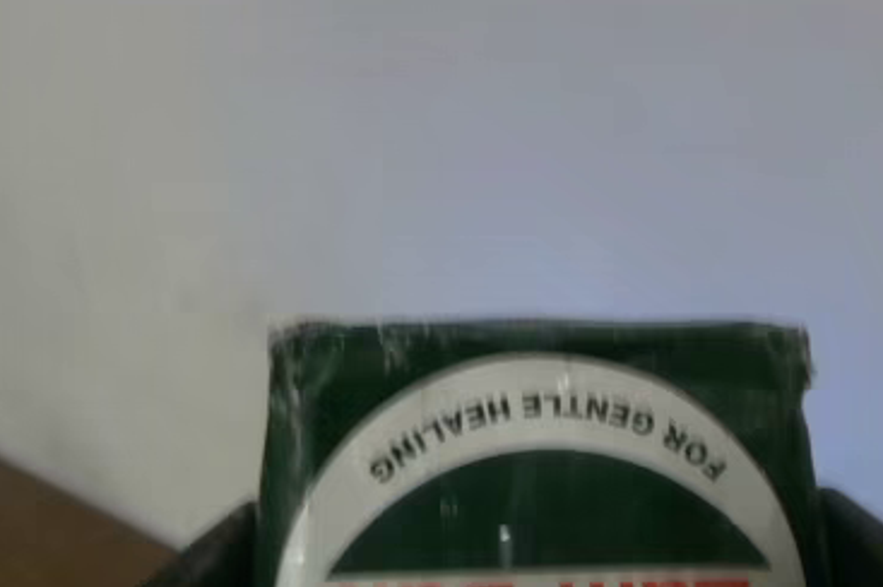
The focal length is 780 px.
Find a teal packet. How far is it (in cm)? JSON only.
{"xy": [544, 549], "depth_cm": 8.0}
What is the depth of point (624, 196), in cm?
21.4
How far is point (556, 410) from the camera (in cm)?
8.4
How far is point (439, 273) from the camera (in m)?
0.25
